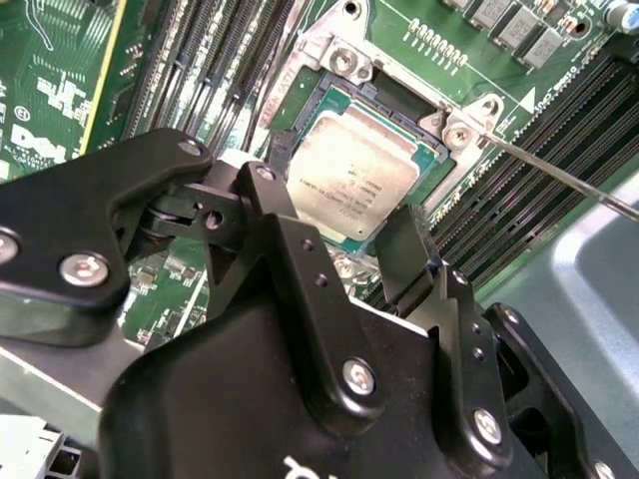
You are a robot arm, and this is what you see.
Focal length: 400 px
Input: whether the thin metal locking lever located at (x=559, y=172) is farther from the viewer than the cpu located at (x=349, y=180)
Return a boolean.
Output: false
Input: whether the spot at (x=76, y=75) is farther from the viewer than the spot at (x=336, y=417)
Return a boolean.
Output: true
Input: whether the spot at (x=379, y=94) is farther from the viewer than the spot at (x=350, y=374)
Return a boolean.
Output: true
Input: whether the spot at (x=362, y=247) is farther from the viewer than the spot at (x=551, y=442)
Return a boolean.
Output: true
